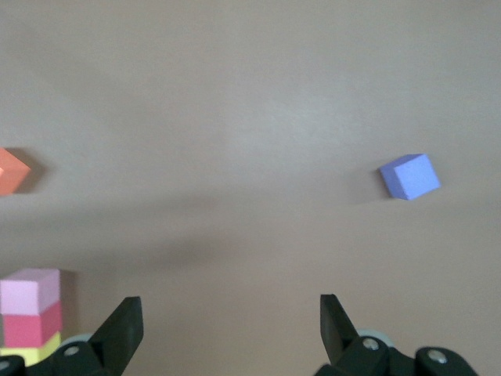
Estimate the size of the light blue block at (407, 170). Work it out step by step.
Actual size ≈ 7.3 cm
Opposite edges: (401, 157), (418, 196)
Size in pixels = √((418 − 401)² + (196 − 157)²) = 43 px
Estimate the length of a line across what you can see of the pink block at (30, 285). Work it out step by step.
Actual size ≈ 8.3 cm
Opposite edges: (30, 269), (30, 315)
Size in pixels = 315 − 269 = 46 px
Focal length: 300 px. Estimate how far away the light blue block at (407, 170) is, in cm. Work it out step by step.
Depth = focal length × actual size ÷ size in pixels = 300 × 7.3 ÷ 43 = 50.9 cm
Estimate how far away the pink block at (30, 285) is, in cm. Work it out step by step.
Depth = focal length × actual size ÷ size in pixels = 300 × 8.3 ÷ 46 = 54.1 cm
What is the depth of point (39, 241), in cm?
56.0
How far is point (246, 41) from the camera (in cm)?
53.0
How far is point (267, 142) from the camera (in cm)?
55.0
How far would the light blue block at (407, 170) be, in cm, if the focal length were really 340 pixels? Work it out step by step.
Depth = focal length × actual size ÷ size in pixels = 340 × 7.3 ÷ 43 = 57.7 cm
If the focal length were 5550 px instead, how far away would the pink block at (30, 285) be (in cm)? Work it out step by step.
Depth = focal length × actual size ÷ size in pixels = 5550 × 8.3 ÷ 46 = 1001.4 cm
